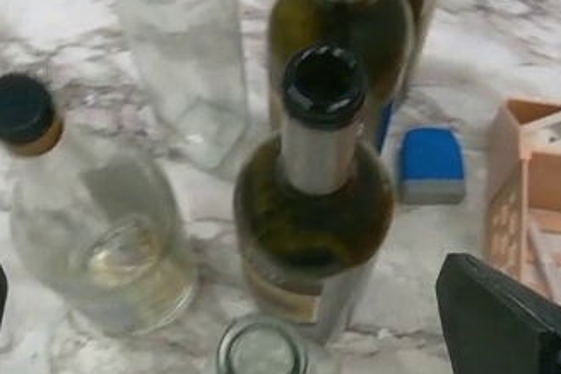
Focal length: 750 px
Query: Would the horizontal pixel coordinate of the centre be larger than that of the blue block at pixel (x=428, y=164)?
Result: no
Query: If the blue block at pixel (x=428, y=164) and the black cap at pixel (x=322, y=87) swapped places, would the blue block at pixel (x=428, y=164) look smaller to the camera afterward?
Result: no
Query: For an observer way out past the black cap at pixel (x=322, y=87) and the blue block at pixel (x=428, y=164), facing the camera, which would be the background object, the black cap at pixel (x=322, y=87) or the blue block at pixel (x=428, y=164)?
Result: the black cap
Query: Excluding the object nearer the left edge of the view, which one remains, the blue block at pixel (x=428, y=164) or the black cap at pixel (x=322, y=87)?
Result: the blue block
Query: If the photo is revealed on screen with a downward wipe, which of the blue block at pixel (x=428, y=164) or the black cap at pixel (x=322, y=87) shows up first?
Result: the black cap
